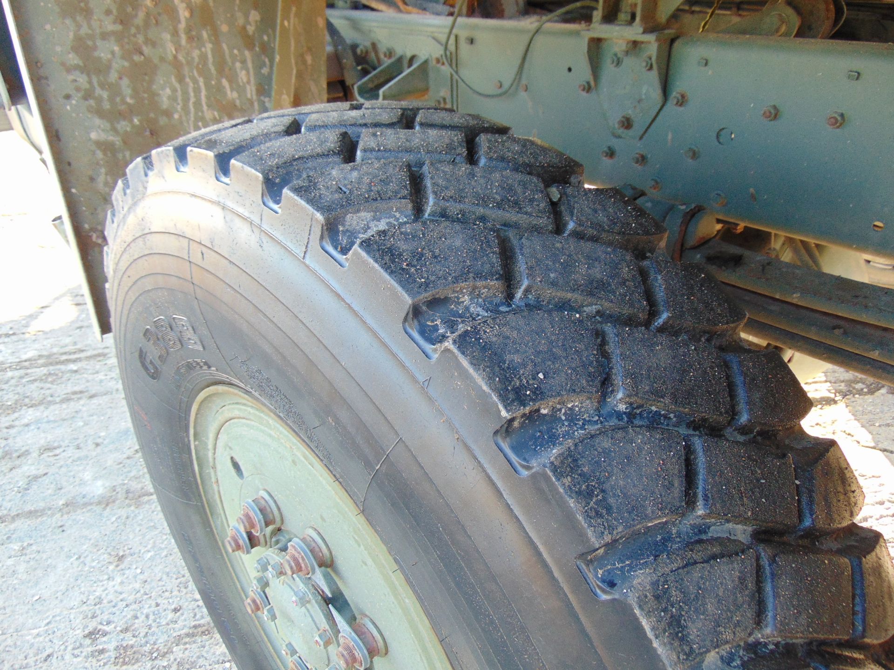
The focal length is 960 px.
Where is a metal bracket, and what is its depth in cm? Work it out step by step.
Position in the image: (629, 78)
Opposite edges: (629, 33), (630, 138)
Apparent span = sqrt((630 - 629)**2 + (138 - 33)**2) = 105 px
True span ~ 16.0 cm
Depth = focal length * true span / apparent span = 960 * 16.0 / 105 = 146.3 cm
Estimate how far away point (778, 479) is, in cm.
96.3
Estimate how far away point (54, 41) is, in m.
1.42
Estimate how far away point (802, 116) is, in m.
1.25
